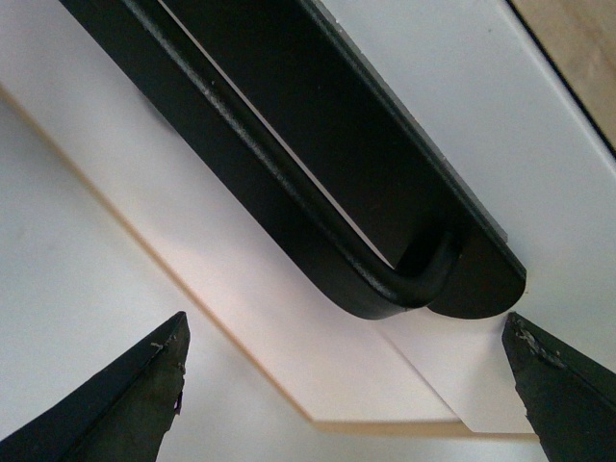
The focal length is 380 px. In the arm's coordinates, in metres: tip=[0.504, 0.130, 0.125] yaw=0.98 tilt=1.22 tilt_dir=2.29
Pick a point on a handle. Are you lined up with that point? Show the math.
Handle: at (290, 192)
Where the gripper would land if lowered vertically: (338, 321)
Offset right in the picture ≈ -0.033 m
Offset up in the picture ≈ 0.007 m
Picture right, in the arm's axes = (cos(yaw), sin(yaw)) = (cos(0.98), sin(0.98)) = (0.557, 0.830)
Picture up, in the arm's axes = (-sin(yaw), cos(yaw)) = (-0.830, 0.557)
Move = offset right × picture right + offset up × picture up = -0.033 × (0.557, 0.830) + 0.007 × (-0.830, 0.557) = (-0.024, -0.023) m
Goal = tip + move = (0.504, 0.130) + (-0.024, -0.023) = (0.480, 0.107) m
Length of the move = √((-0.024)² + (-0.023)²) = 0.033 m
Lined up (within 0.02 m)? 0.033 ≥ 0.02, so no
